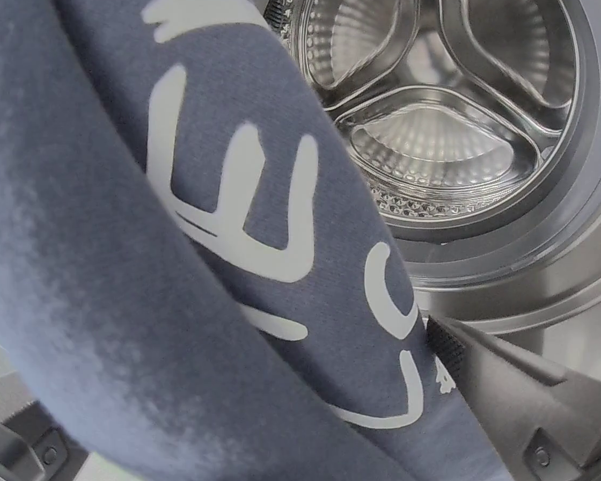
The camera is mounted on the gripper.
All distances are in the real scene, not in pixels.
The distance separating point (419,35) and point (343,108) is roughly 19.8 cm.
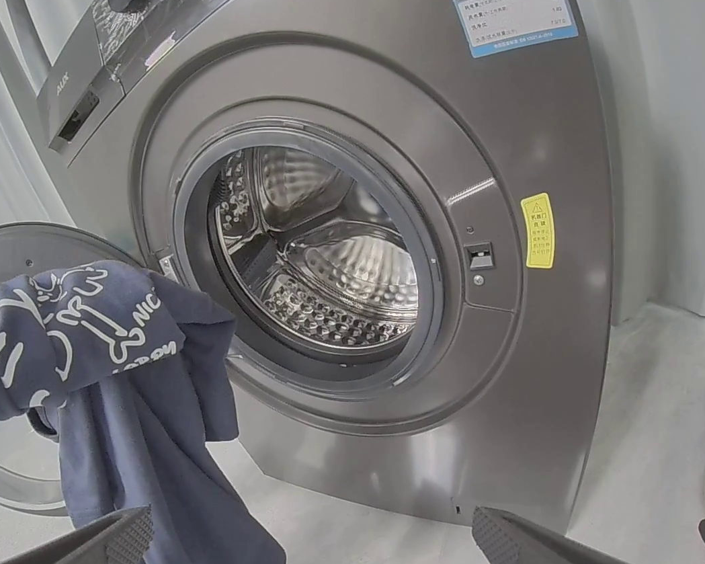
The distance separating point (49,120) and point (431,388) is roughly 61.6 cm.
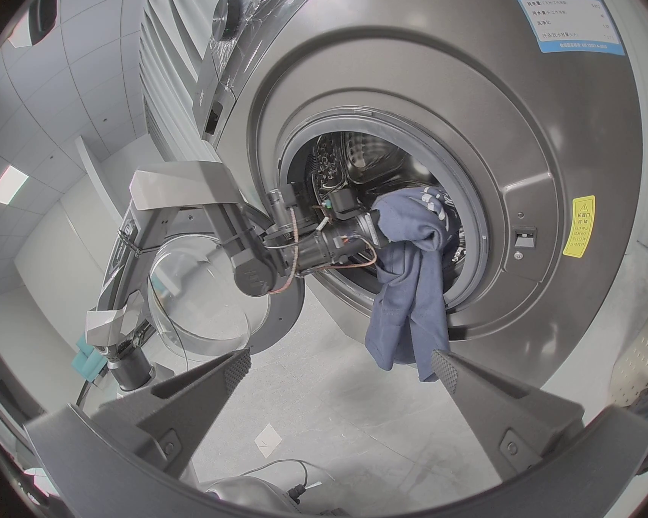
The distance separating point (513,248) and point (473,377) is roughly 14.7 cm.
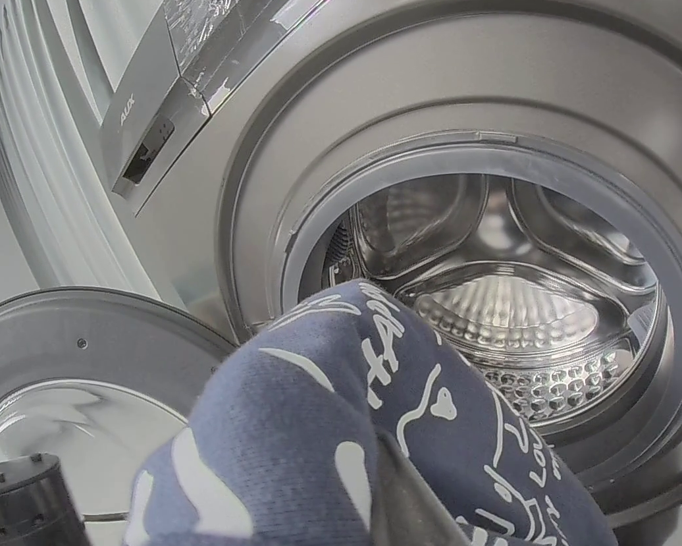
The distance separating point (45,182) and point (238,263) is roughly 198.8 cm.
